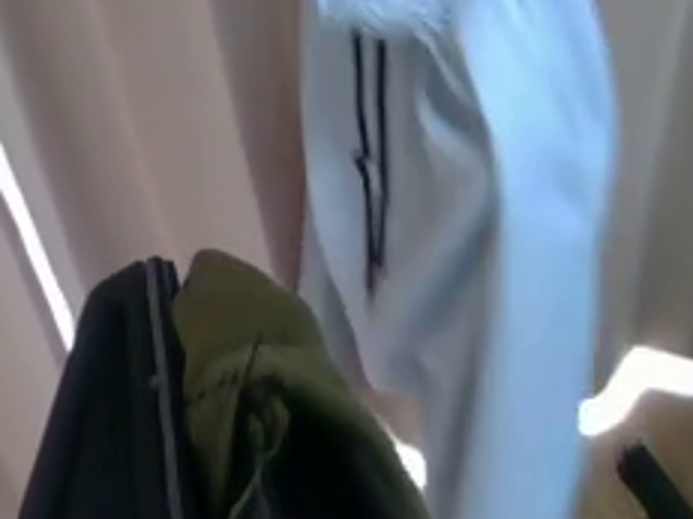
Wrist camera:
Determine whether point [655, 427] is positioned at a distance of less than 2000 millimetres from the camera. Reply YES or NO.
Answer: YES
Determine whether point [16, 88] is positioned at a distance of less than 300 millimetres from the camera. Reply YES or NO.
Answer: NO
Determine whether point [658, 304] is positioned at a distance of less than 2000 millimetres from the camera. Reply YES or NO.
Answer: YES
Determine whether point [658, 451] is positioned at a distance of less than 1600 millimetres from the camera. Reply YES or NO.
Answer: YES
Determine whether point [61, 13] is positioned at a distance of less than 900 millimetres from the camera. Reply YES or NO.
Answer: YES
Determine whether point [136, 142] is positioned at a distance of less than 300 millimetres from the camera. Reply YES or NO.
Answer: NO
